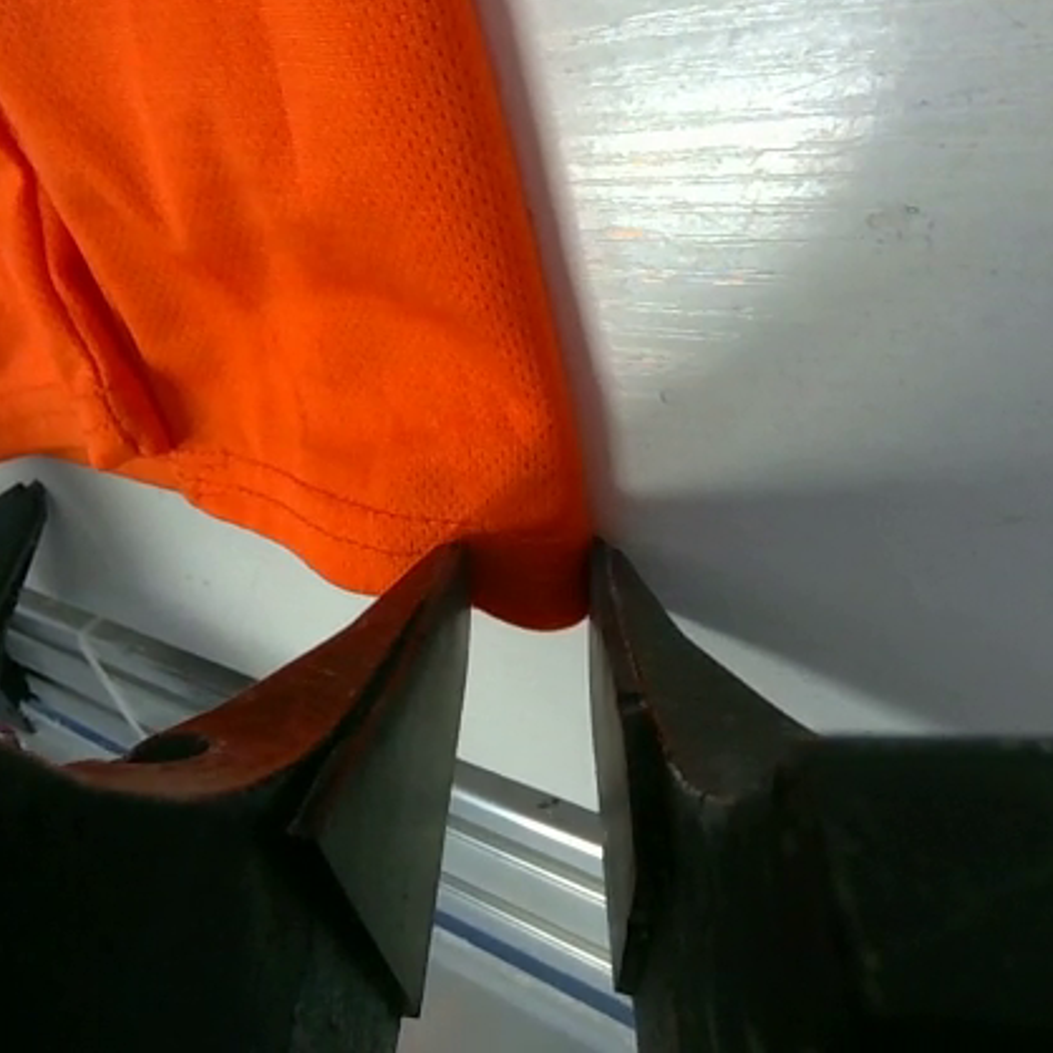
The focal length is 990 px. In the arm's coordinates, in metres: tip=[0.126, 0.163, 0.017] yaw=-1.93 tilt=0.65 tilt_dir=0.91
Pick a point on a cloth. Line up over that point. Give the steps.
Cloth: pixel (129, 134)
Where the gripper would land: (526, 566)
Offset right in the image ~ -0.072 m
Offset up in the image ~ 0.051 m
Image right, in the arm's axes = (cos(yaw), sin(yaw)) = (cos(-1.93), sin(-1.93)) = (-0.352, -0.936)
Image up, in the arm's axes = (-sin(yaw), cos(yaw)) = (0.936, -0.352)
Move = offset right * image right + offset up * image up = -0.072 * (-0.352, -0.936) + 0.051 * (0.936, -0.352) = (0.073, 0.049) m
New position = tip + move = (0.126, 0.163) + (0.073, 0.049) = (0.199, 0.212) m
Distance to move = sqrt(0.073**2 + 0.049**2) = 0.088 m
Lined up already (within 0.02 m)? 0.088 >= 0.02, so no
